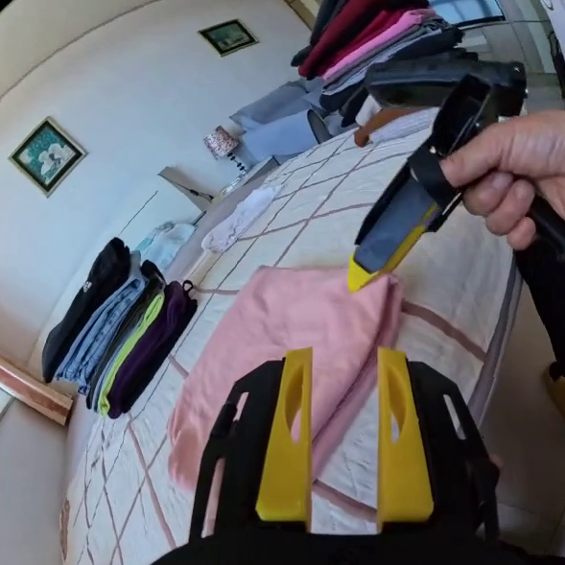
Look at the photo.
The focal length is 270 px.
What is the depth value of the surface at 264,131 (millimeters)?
About 2057 millimeters.
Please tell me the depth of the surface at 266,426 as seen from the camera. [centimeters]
About 7.7 centimeters.
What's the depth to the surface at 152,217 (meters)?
About 2.029 meters.
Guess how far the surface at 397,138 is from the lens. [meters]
About 0.611 meters.
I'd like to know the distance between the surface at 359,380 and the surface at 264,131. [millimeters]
About 2259 millimeters.
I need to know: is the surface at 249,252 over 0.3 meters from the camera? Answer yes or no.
Yes.
